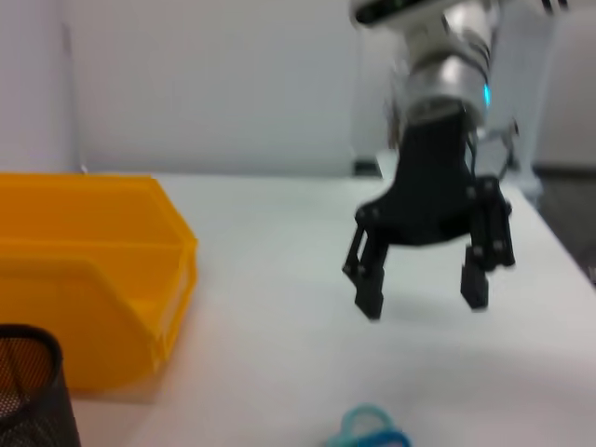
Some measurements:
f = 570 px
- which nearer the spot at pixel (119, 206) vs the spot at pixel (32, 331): the spot at pixel (32, 331)
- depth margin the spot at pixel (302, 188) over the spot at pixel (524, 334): 11.1 inches
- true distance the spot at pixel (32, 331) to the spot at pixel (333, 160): 22.2 inches
